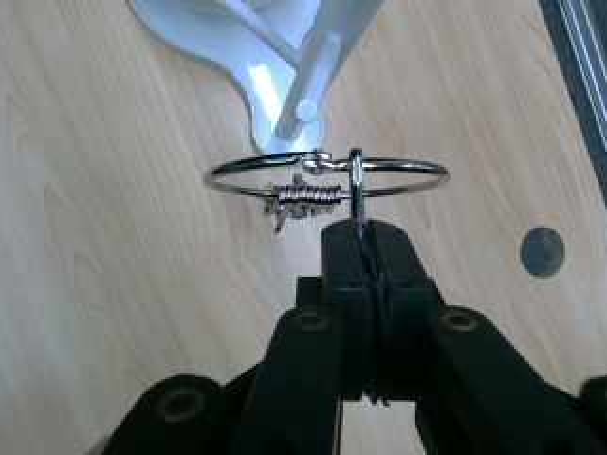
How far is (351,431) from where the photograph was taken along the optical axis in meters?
0.35

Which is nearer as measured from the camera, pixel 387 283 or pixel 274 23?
pixel 387 283

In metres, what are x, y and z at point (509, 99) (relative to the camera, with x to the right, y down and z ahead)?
(0.193, -0.120, 0.377)

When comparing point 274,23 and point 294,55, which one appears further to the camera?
point 274,23

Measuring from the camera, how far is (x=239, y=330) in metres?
0.34

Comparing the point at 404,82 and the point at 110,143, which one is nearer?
the point at 110,143

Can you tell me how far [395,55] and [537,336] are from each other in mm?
293

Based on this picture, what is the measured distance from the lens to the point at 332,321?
0.07m

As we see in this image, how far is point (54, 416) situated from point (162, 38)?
29.7 centimetres

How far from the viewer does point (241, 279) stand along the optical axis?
0.34 metres

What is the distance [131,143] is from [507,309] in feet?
1.17

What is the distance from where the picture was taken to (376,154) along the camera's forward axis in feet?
1.17

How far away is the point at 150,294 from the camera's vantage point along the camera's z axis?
0.33 m

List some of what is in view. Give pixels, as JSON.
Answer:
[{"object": "jewelry stand", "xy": [302, 65]}, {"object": "bracelet", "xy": [325, 177]}]

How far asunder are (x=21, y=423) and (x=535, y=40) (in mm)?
541

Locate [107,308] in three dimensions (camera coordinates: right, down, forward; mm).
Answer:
(-150, 62, 322)

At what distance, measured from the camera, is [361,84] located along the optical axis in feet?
1.17

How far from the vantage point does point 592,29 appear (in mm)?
1052
